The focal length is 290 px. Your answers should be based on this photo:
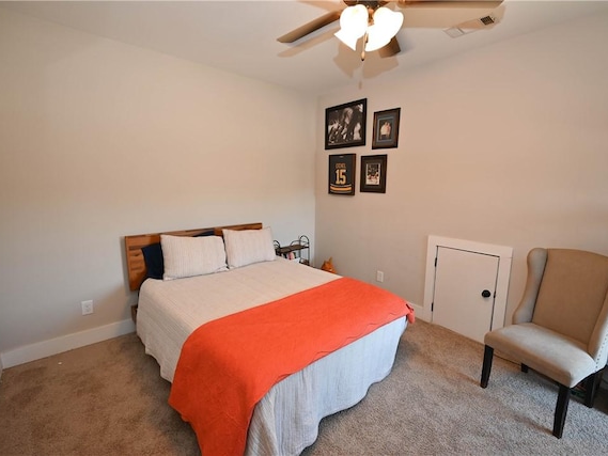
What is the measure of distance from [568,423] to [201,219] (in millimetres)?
3245

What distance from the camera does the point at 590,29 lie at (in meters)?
1.88

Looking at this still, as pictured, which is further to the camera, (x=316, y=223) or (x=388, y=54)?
(x=316, y=223)

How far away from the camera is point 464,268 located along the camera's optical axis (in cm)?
265

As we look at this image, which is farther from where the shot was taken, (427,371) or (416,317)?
(416,317)

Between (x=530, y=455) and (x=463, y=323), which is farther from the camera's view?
(x=463, y=323)

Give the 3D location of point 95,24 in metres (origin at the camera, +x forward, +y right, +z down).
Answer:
(2.20, -1.53, -1.50)

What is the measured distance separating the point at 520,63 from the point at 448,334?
7.71 ft

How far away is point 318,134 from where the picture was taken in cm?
392

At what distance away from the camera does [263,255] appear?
308 centimetres

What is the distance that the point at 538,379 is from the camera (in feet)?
6.78

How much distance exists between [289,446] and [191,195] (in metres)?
2.34

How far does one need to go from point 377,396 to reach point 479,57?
9.11 feet

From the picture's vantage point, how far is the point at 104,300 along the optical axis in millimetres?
2612

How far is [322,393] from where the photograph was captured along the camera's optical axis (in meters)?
1.61

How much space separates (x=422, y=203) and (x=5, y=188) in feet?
11.2

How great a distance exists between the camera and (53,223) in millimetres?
2333

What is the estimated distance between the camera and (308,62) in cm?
281

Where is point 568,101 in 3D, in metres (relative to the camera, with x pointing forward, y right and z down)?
(2.00, 1.87, -0.89)

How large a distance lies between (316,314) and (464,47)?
2.47 meters

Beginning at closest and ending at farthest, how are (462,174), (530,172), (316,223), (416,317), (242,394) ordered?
1. (242,394)
2. (530,172)
3. (462,174)
4. (416,317)
5. (316,223)

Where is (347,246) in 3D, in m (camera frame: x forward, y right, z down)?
(3.72, 0.56, 0.23)

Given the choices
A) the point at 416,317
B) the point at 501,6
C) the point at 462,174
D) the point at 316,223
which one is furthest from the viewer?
the point at 316,223
